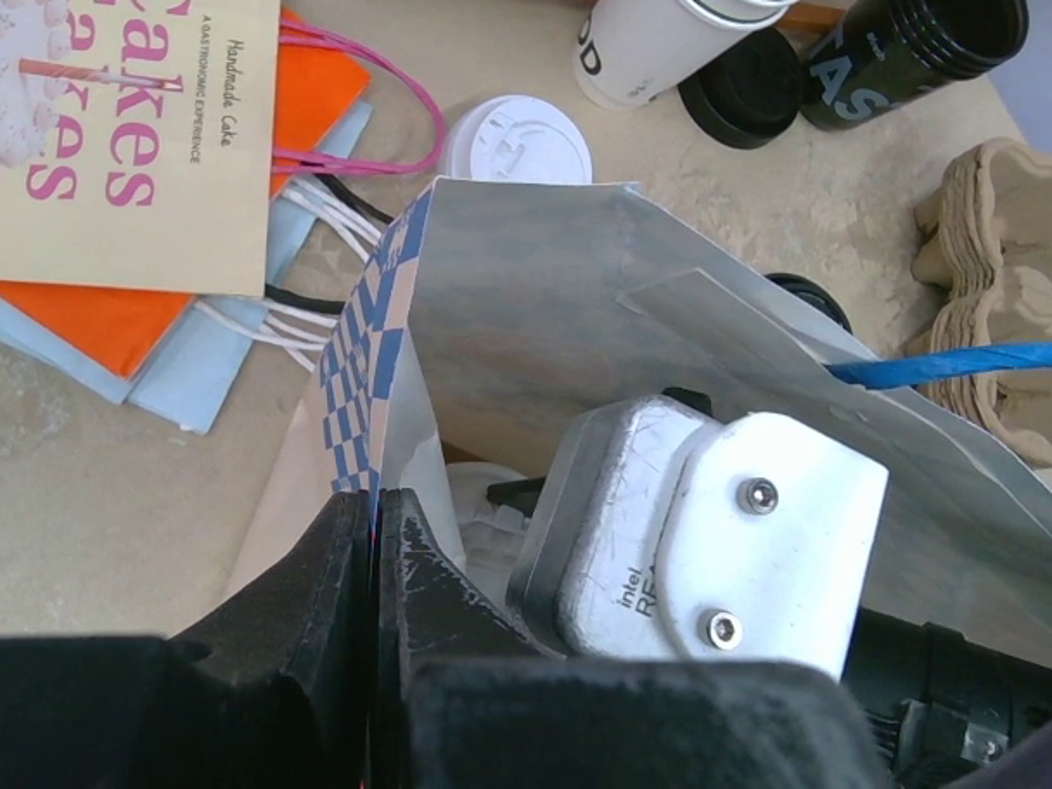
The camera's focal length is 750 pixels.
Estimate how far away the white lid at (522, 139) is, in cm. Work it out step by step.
Physical size ≈ 8.0 cm
Opposite edges: (451, 136), (586, 142)
Apparent size = √((586 − 451)² + (142 − 136)²) = 135 px
Distance = focal length × physical size ÷ apparent size = 750 × 8.0 ÷ 135 = 44.4 cm
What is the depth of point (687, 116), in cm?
49.4
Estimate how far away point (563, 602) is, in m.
0.113
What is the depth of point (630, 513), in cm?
11.6
